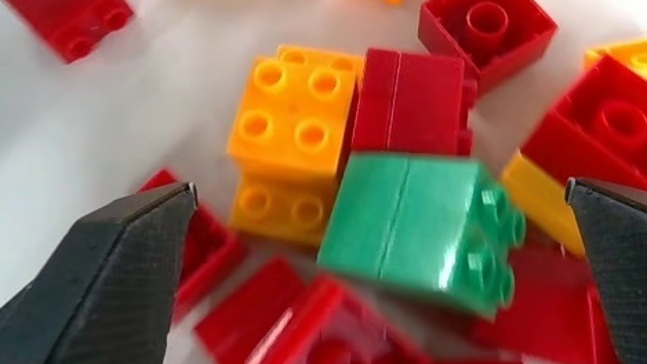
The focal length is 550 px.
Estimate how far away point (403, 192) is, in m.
0.12
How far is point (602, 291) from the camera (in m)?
0.09
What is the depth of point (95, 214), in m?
0.09
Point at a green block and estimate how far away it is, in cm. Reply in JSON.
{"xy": [428, 228], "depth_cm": 11.6}
